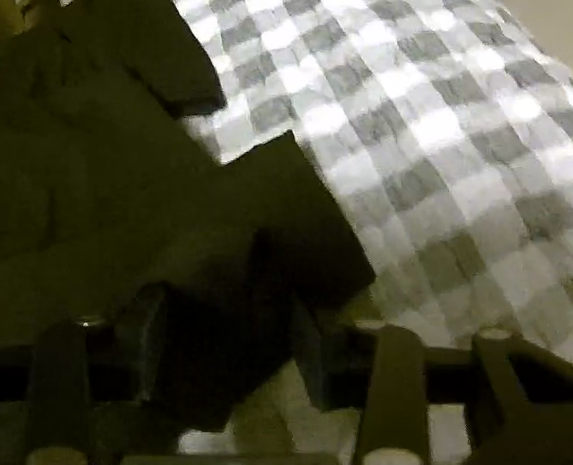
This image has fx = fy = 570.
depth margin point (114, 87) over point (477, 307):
5.9 cm
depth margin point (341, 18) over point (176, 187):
3.9 cm
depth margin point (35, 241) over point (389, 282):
4.1 cm
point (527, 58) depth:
20.0 cm
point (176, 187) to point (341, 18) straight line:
10.4 cm
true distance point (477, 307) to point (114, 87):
15.0 cm
